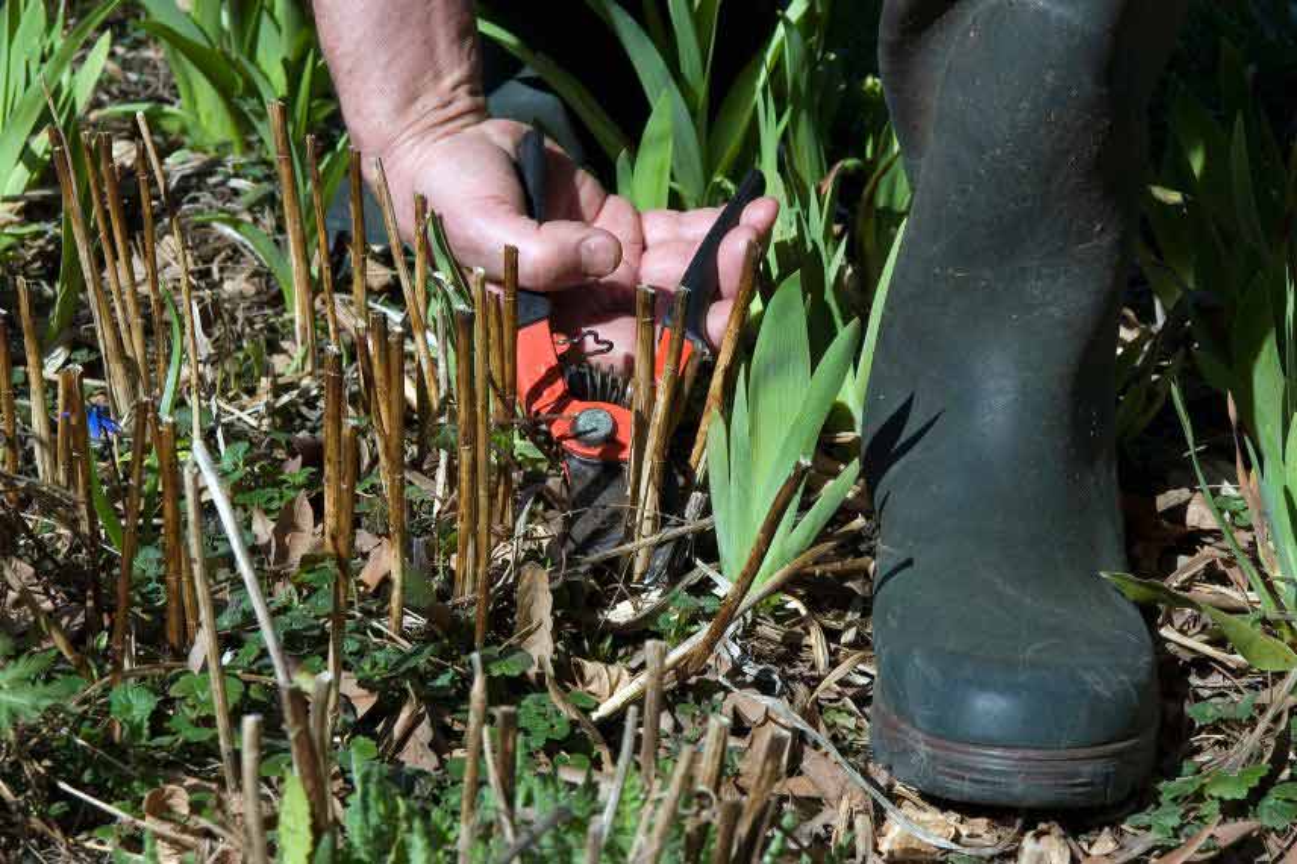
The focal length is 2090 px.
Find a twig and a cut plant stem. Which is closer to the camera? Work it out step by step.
Twig: at (270, 640), depth ≈ 68.5 cm
Cut plant stem: at (482, 447), depth ≈ 83.7 cm
Compare the depths: 68.5 < 83.7
Closer: twig
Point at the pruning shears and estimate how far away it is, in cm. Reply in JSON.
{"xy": [602, 419], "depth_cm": 95.1}
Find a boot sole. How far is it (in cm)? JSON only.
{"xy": [1011, 766], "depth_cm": 82.2}
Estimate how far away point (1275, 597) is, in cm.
90.7
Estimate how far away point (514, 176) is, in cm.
104.3
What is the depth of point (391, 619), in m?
0.865
